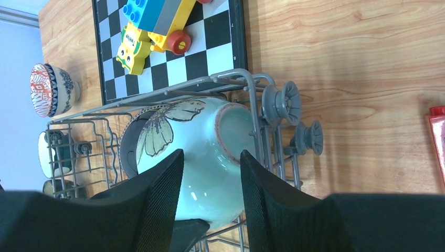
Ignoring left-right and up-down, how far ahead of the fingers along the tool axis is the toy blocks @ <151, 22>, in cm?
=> 15.4 cm
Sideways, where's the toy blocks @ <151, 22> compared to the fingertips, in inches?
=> left 2.6 in
